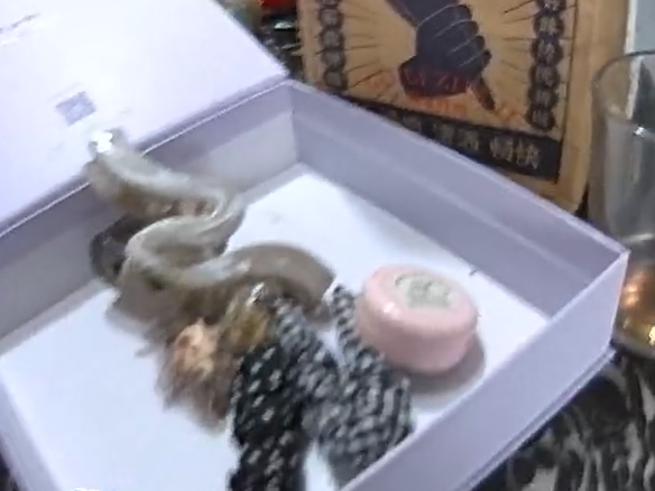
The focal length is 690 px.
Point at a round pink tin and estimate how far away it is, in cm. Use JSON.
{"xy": [418, 317], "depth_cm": 26.2}
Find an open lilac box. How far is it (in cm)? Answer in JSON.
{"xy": [552, 329], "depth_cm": 22.5}
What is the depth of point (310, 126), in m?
0.378
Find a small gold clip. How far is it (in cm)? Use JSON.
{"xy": [204, 355], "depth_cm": 27.3}
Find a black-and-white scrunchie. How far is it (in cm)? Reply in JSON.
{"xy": [292, 420], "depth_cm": 25.4}
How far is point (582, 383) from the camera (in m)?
0.269
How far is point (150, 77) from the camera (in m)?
0.361
